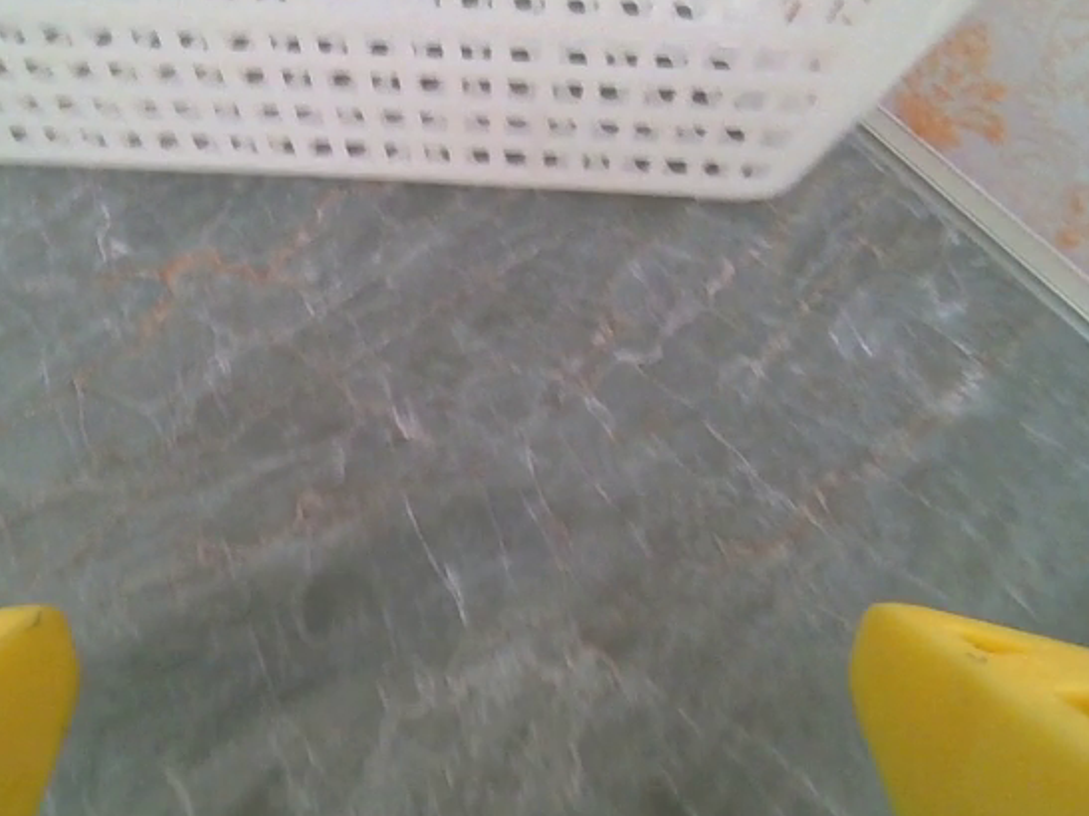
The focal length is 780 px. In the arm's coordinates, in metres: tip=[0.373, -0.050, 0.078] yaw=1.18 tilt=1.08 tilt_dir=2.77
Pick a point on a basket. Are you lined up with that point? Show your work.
Basket: pixel (333, 60)
Where the gripper would land, going straight down: (474, 737)
Offset right in the image ≈ -0.031 m
Offset up in the image ≈ 0.133 m
Image right, in the arm's axes = (cos(yaw), sin(yaw)) = (cos(1.18), sin(1.18)) = (0.381, 0.925)
Image up, in the arm's axes = (-sin(yaw), cos(yaw)) = (-0.925, 0.381)
Move = offset right * image right + offset up * image up = -0.031 * (0.381, 0.925) + 0.133 * (-0.925, 0.381) = (-0.135, 0.022) m
Target = tip + move = (0.373, -0.050) + (-0.135, 0.022) = (0.238, -0.028) m
Length of the move = sqrt((-0.135)^2 + 0.022^2) = 0.137 m
Lined up (within 0.02 m)? 0.137 >= 0.02, so no
